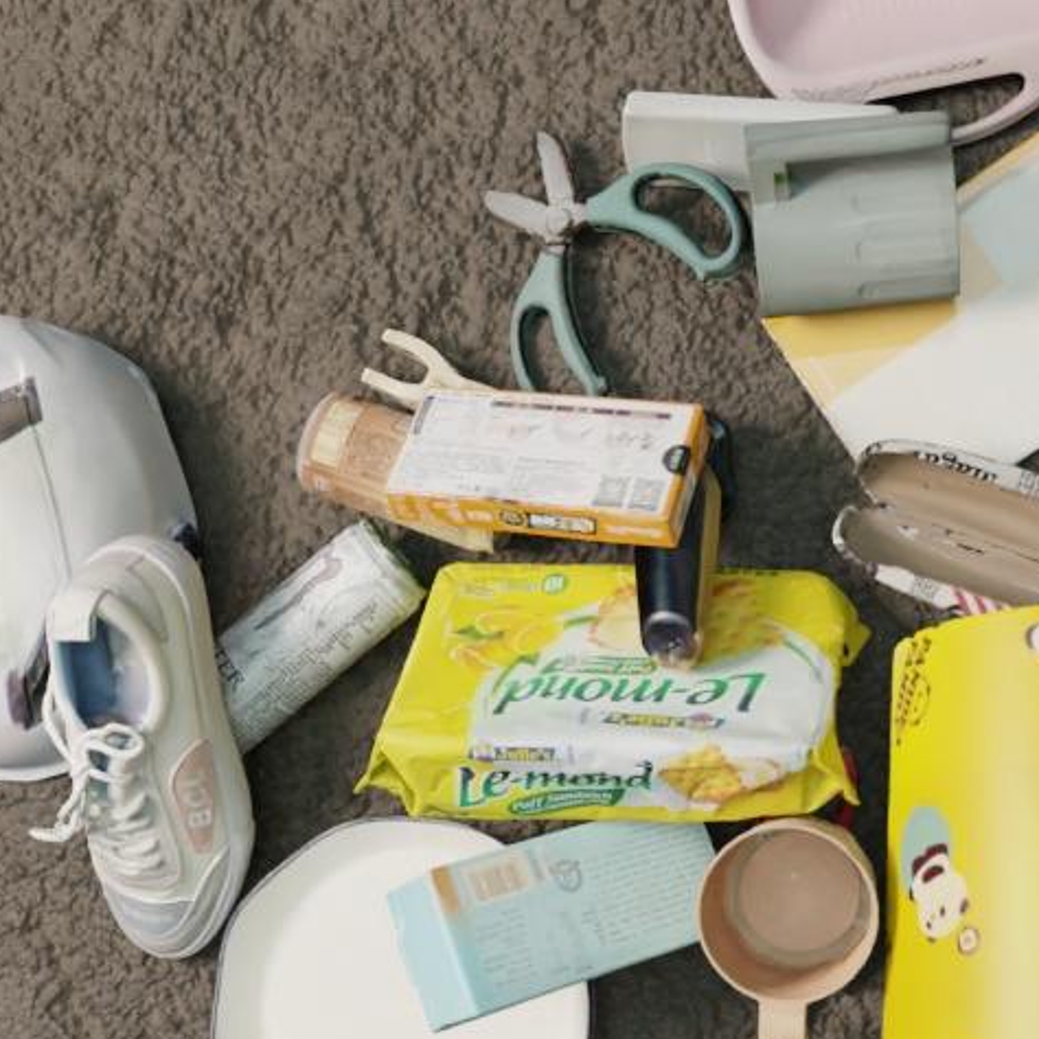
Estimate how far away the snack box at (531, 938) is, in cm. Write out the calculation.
Opposite edges: (403, 961), (714, 857)
Actual size: about 16.4 cm
Apparent size = sqrt((714 - 403)^2 + (961 - 857)^2) = 328 px
Focal length: about 2010 px
Distance = focal length * actual size / apparent size = 2010 * 16.4 / 328 = 100.5 cm
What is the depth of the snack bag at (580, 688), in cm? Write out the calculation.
Opposite edges: (358, 781), (856, 795)
Actual size: about 25.4 cm
Apparent size = sqrt((856 - 358)^2 + (795 - 781)^2) = 498 px
Distance = focal length * actual size / apparent size = 2010 * 25.4 / 498 = 102.5 cm
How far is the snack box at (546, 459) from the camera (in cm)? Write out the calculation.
Opposite edges: (399, 451), (697, 477)
Actual size: about 15.2 cm
Apparent size = sqrt((697 - 399)^2 + (477 - 451)^2) = 299 px
Distance = focal length * actual size / apparent size = 2010 * 15.2 / 299 = 102.2 cm
